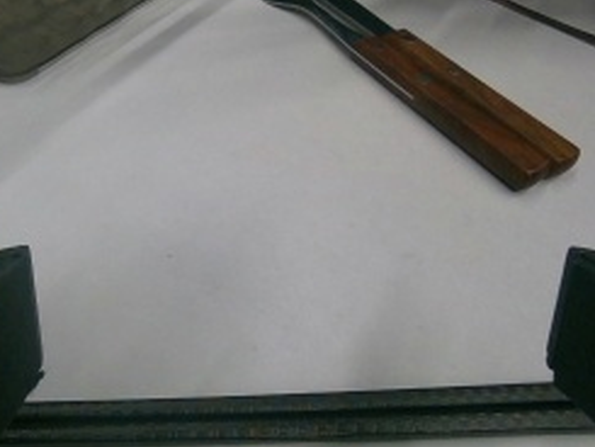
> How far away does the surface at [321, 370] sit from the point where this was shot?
14.5 cm
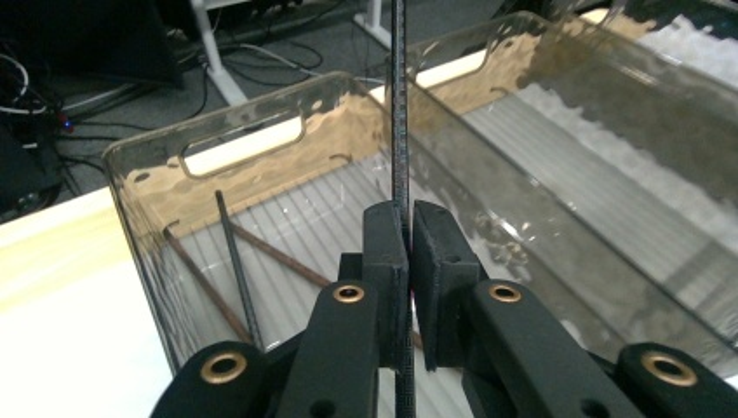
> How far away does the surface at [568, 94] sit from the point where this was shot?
33.1 cm
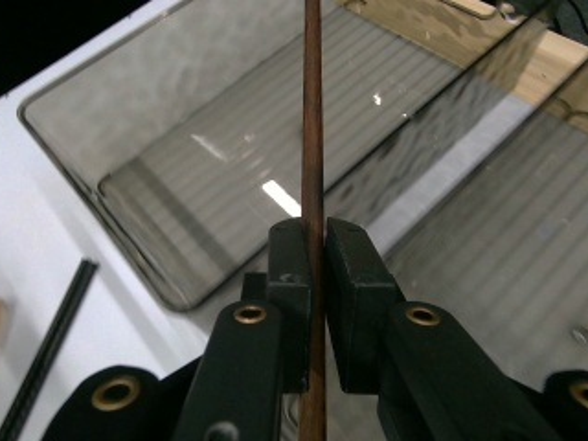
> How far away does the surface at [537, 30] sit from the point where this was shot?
21.6 cm
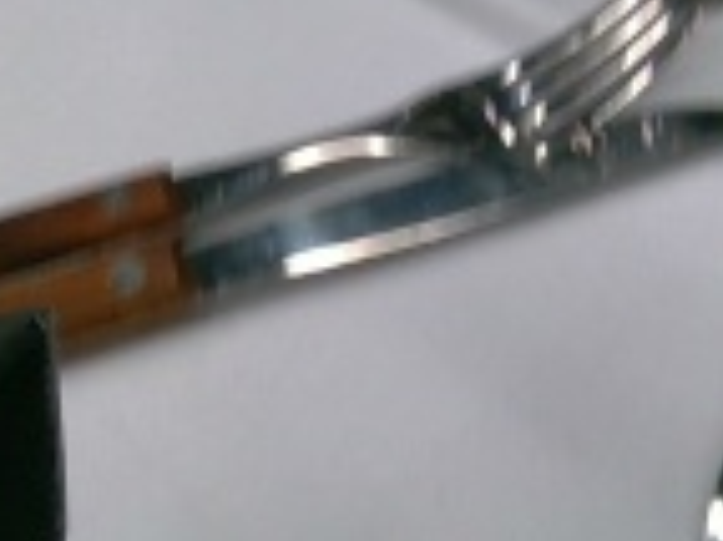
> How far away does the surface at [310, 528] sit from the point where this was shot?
15.5 cm
